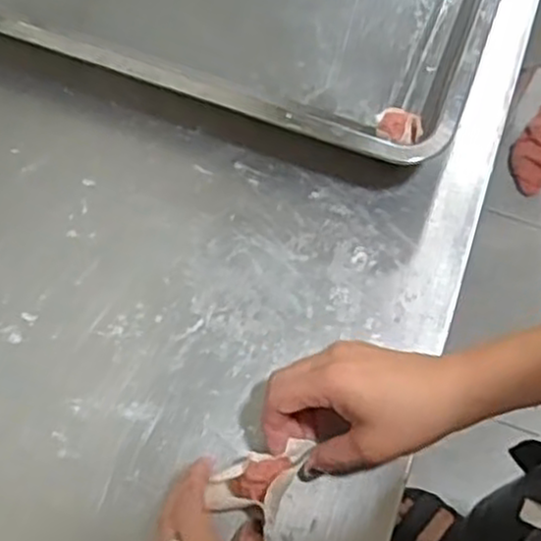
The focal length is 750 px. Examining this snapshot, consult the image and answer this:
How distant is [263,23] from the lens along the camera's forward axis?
65.3 cm

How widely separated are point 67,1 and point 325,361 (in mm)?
419

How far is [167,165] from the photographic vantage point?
586mm

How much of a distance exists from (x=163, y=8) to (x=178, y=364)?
0.326 meters

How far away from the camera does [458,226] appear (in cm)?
55.9

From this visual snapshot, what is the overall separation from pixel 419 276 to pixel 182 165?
202 mm

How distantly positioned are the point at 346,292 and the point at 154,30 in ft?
0.951

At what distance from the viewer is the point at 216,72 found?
624 mm

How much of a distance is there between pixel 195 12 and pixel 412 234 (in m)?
0.282

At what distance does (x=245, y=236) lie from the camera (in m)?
0.558

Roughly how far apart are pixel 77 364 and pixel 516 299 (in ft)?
3.551

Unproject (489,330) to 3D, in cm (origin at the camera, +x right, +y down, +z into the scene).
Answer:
(40.3, 10.8, 139.2)

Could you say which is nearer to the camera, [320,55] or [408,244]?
[408,244]

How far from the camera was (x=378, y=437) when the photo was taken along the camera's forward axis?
1.423 feet

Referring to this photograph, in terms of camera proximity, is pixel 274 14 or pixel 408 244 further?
pixel 274 14

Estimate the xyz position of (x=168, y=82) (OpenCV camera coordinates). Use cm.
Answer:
(-7.8, -14.4, 56.3)

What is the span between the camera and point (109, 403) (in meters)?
0.508

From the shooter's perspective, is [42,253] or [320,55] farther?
[320,55]

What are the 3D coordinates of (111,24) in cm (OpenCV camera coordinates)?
(-13.9, -21.6, 64.0)

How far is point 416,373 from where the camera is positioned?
433 mm

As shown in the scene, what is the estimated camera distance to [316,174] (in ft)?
1.906
